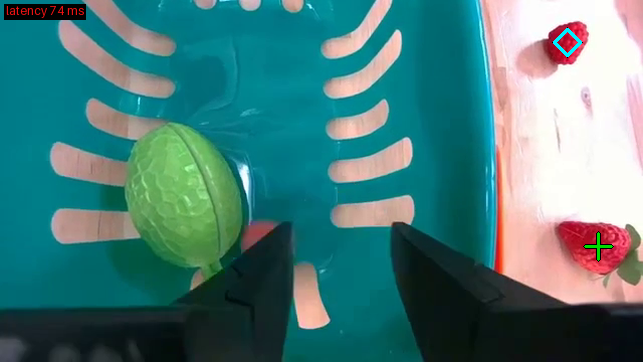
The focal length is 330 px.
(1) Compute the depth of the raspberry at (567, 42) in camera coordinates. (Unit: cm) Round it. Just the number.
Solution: 22
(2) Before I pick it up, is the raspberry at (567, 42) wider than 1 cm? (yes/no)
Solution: Yes
